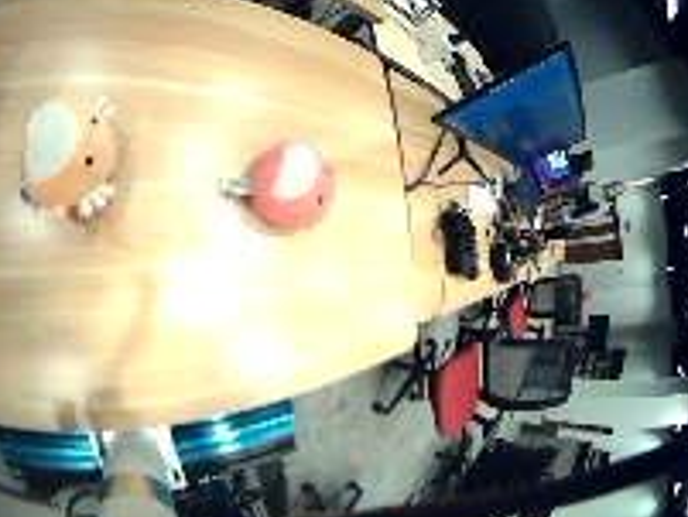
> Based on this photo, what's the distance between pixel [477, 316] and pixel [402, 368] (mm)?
Approx. 1137 mm
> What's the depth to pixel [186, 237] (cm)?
Approx. 30.3 cm
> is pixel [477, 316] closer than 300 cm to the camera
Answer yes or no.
Yes
